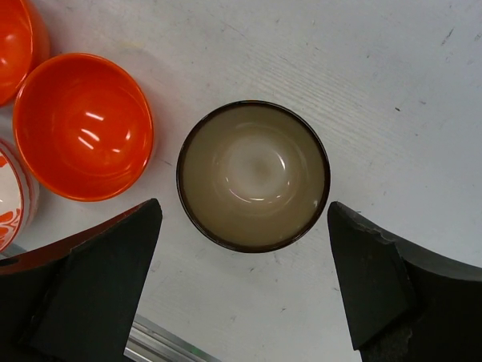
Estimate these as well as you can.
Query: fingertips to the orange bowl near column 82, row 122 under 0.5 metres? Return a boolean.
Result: True
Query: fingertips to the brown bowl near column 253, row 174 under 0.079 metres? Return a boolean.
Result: False
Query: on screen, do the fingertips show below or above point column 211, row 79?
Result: Below
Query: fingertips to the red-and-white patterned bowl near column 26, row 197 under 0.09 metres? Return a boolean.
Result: False
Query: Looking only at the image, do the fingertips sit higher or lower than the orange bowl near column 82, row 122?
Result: Lower
